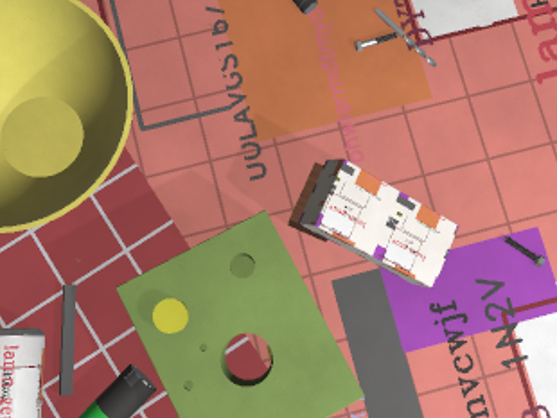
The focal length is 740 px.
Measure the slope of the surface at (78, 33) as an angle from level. roughly 63°
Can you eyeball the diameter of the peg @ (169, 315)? roughly 0.9 in
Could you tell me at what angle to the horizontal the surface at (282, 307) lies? roughly 0°
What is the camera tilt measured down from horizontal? roughly 81°
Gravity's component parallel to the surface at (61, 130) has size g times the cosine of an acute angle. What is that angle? roughly 90°
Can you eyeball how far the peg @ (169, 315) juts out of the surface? roughly 0.4 in
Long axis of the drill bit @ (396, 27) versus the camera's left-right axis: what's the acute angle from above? roughly 46°
